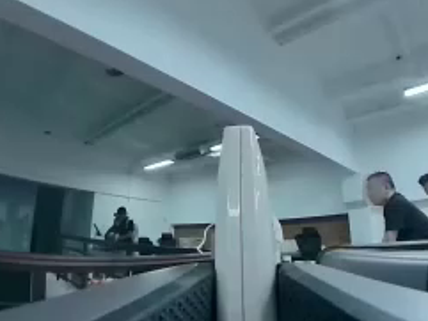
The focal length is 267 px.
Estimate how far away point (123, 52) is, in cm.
163.5
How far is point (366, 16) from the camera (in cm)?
335.0
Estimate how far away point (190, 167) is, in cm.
660.8
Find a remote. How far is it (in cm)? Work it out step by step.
Pixel: (240, 254)
Edges: (215, 263), (278, 263)
Size in pixels = 278 - 215 = 63 px
Real size: about 2.4 cm
Depth = focal length * real size / size in pixels = 267 * 2.4 / 63 = 10.2 cm
